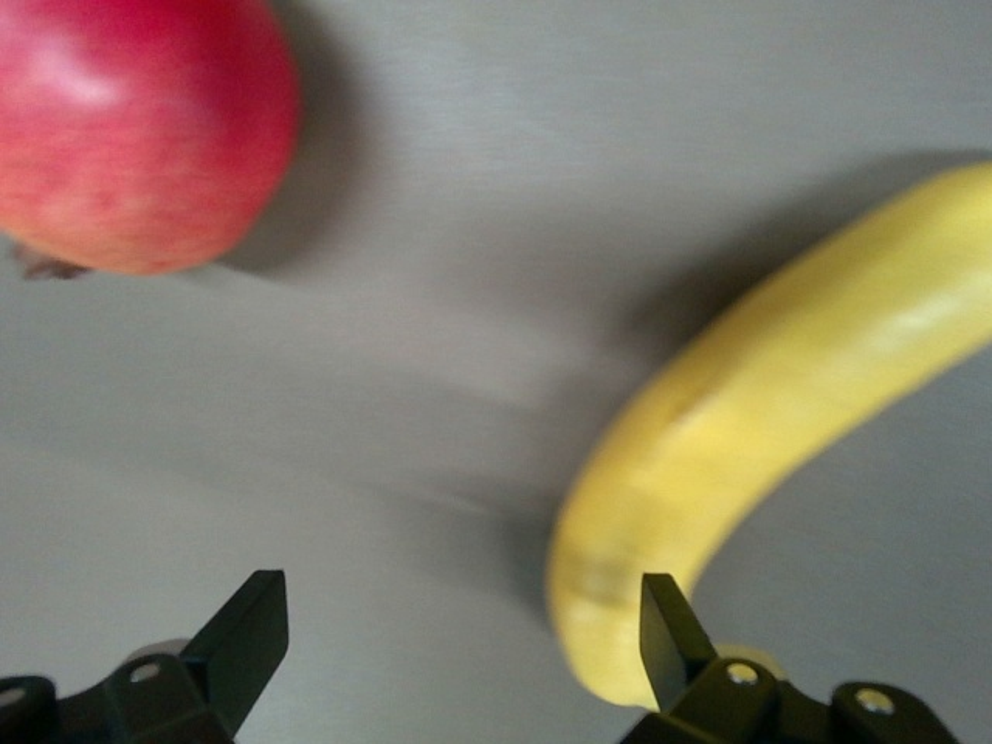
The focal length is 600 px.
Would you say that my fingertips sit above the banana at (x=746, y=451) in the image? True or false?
false
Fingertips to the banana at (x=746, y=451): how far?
about 0.085 metres
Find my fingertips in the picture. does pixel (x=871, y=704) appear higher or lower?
lower
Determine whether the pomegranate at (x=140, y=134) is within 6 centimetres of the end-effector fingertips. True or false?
false
